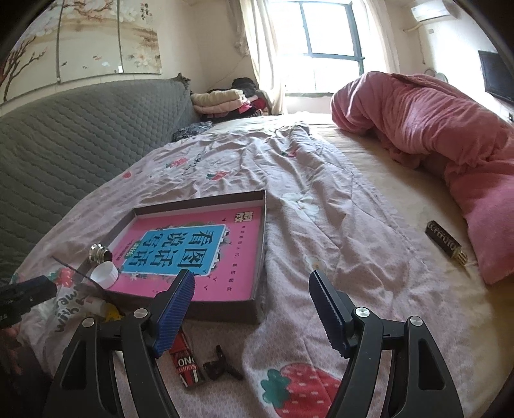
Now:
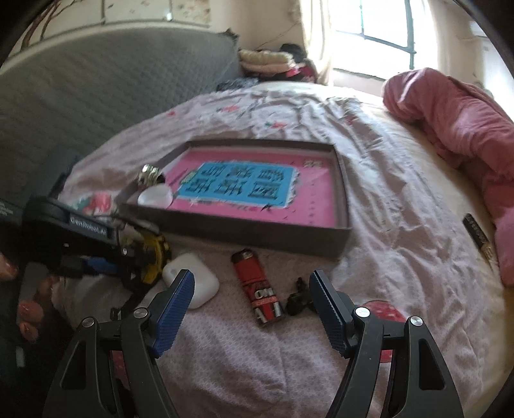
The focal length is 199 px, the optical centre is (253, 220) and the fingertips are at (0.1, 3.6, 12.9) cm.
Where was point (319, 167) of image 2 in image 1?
[250, 218]
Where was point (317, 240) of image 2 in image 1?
[230, 310]
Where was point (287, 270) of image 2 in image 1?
[208, 338]
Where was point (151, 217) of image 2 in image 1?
[102, 294]
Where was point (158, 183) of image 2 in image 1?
[105, 260]
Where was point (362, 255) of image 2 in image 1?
[277, 319]
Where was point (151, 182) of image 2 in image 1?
[99, 259]
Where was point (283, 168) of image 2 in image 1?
[214, 228]
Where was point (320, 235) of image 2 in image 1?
[230, 307]
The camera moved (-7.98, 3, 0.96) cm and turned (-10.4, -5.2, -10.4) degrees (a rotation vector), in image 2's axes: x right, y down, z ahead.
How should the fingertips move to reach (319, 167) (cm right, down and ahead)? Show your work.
In image 1: (250, 218)
Lens distortion: too large to triangulate
Depth by eye ≈ 31.1 cm
Right of the camera ≈ 11.1 cm
Down from the camera ≈ -9.0 cm
Offset = (right, down, depth) - fingertips = (11.1, -9.0, 31.1) - (0.1, 3.6, 12.9) = (11.0, -12.6, 18.2) cm
Between the fingers? no
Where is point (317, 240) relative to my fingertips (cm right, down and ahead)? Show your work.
In image 1: (230, 310)
Lens distortion: too large to triangulate
Depth by eye ≈ 17.5 cm
Right of the camera ≈ 5.9 cm
Down from the camera ≈ 1.8 cm
Offset = (right, down, depth) - fingertips = (5.9, 1.8, 17.5) - (0.1, 3.6, 12.9) = (5.8, -1.8, 4.6) cm
Between the fingers? no
